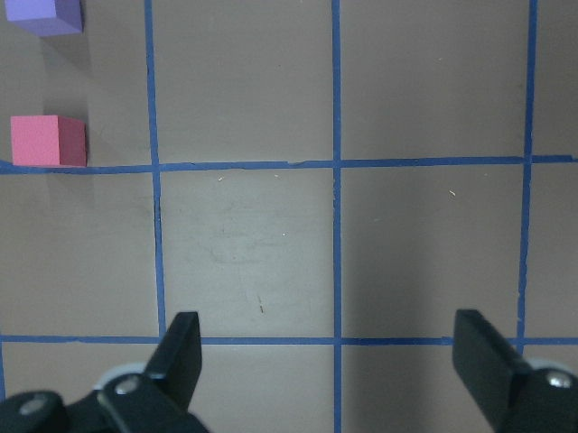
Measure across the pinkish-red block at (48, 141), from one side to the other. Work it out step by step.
Physical size ≈ 6.0 cm
Opposite edges: (48, 115), (48, 166)
Apparent size = 166 - 115 = 51 px
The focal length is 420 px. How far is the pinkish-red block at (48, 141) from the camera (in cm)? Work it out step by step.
Distance from the camera = focal length × physical size / apparent size = 420 × 6.0 / 51 = 49.4 cm
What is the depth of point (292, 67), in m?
0.54
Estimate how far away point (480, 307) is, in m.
0.56
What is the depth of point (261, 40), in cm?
53.8
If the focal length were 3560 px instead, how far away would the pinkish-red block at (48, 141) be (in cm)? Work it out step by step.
Distance from the camera = focal length × physical size / apparent size = 3560 × 6.0 / 51 = 418.8 cm
